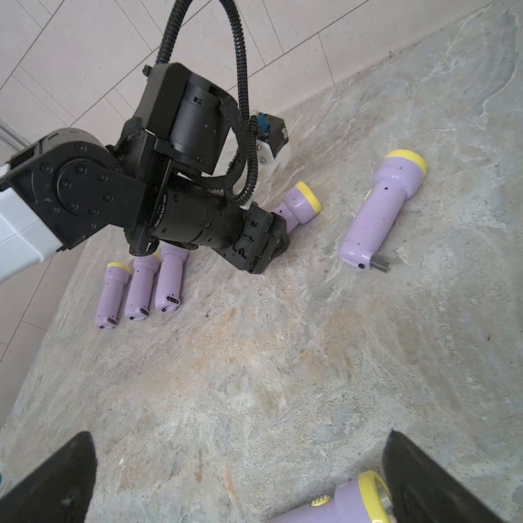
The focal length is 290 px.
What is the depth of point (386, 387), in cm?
26.0
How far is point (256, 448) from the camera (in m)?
0.30
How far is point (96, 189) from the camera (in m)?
0.21
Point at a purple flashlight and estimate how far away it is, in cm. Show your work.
Position in the image: (403, 169)
Opposite edges: (360, 268), (406, 150)
Size in pixels = sqrt((406 - 360)**2 + (268 - 150)**2) = 127 px
Real size ~ 12.5 cm
Distance = focal length * real size / size in pixels = 290 * 12.5 / 127 = 28.5 cm
